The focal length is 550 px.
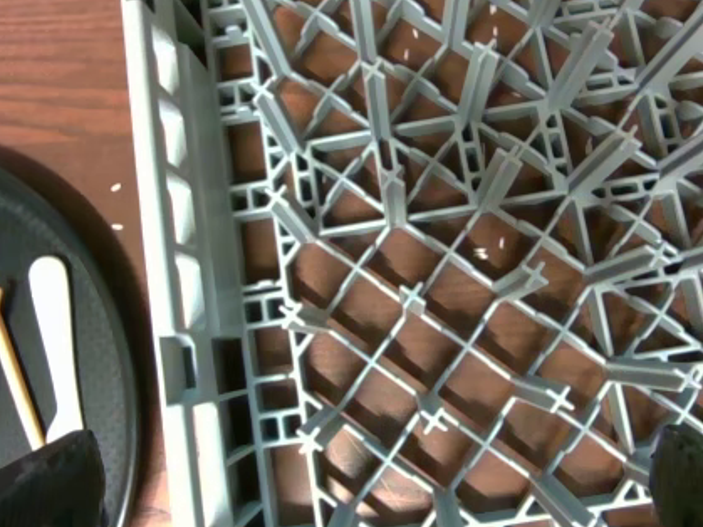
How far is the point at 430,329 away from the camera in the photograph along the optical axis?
1.025ft

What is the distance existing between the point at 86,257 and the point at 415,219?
199 millimetres

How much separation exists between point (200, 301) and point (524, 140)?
20.8cm

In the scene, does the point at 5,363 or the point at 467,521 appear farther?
the point at 5,363

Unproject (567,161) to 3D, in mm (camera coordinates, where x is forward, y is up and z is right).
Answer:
(313, 59, 127)

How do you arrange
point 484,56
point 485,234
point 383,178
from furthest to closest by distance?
point 485,234 → point 383,178 → point 484,56

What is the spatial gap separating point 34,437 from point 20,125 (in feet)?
0.659

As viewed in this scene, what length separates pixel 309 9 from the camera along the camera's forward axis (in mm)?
342

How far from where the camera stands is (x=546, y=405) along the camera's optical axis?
275 millimetres

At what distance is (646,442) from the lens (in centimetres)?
28.6

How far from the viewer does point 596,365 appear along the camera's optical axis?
0.295 meters

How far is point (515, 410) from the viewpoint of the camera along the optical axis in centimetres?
29.8

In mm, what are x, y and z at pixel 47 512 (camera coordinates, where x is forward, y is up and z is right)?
(78, -36, -43)

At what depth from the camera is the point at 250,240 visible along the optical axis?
1.092 ft

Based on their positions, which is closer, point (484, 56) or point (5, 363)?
point (484, 56)

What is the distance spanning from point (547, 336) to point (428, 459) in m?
0.096

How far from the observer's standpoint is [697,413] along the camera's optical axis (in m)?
0.286

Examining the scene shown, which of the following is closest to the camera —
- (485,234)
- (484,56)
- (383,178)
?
(484,56)

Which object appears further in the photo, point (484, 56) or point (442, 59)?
point (442, 59)

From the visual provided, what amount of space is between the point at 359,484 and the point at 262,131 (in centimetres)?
21.7

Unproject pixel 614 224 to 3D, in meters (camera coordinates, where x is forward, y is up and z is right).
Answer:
(0.310, 0.023, 0.154)

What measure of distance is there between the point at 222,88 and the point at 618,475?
32.1 centimetres

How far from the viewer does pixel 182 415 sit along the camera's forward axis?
0.226 metres
